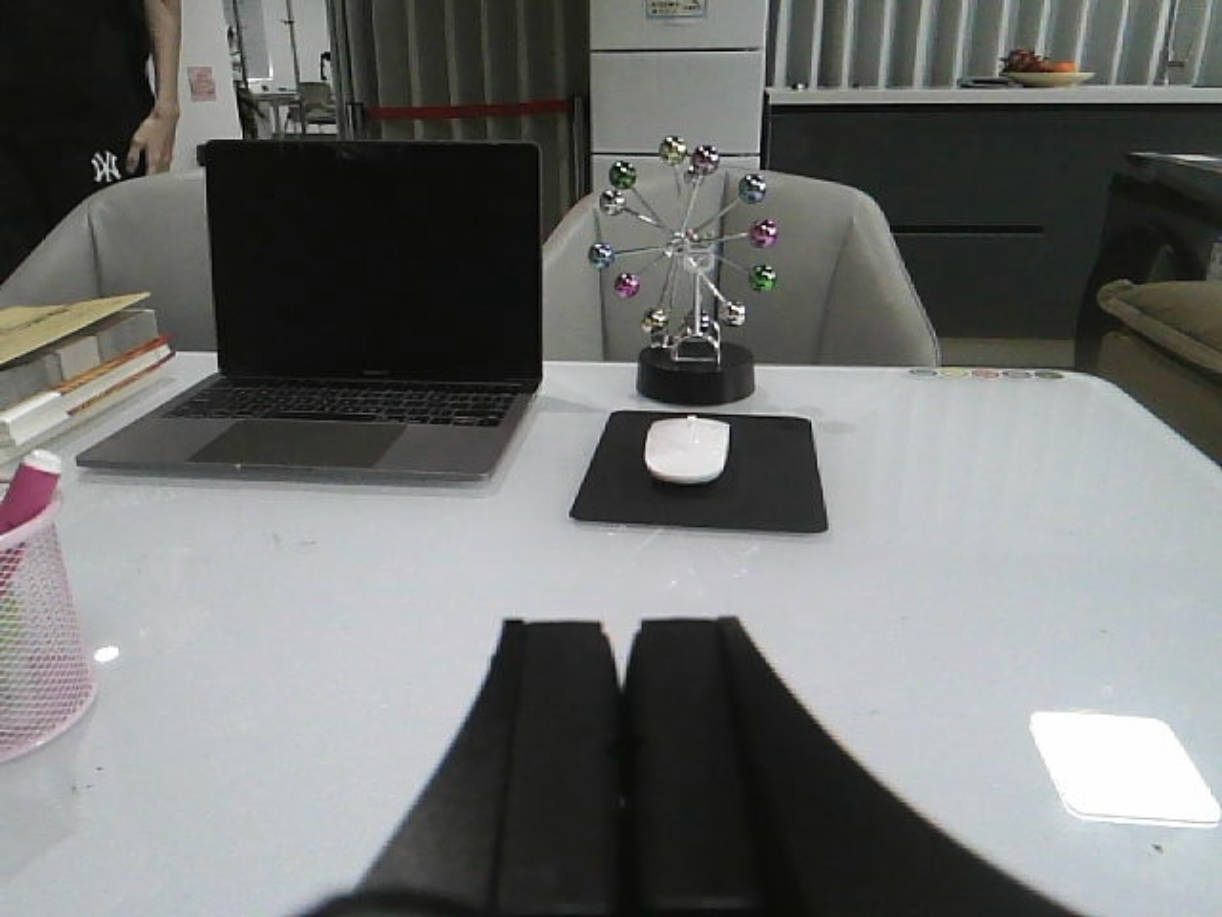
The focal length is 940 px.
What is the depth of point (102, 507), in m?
0.625
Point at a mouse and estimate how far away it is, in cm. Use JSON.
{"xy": [684, 447], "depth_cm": 65.4}
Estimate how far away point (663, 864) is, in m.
0.078
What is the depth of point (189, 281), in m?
1.116
